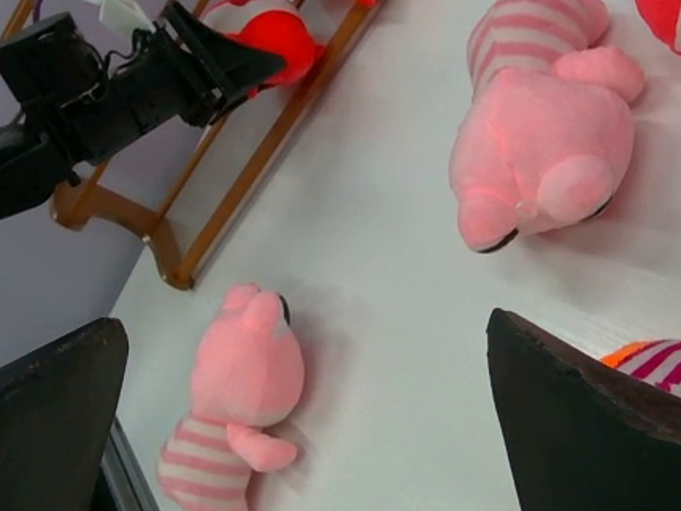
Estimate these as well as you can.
far object point (448, 284) vs point (70, 305)	point (70, 305)
depth of point (246, 21)	67.3 centimetres
point (302, 368) distance from viewpoint	50.2 centimetres
deeper object, point (435, 362) vs point (80, 494)	point (435, 362)
point (472, 380) depth (from camera)	40.2 centimetres
point (435, 362) / point (448, 284) distance	5.7 centimetres
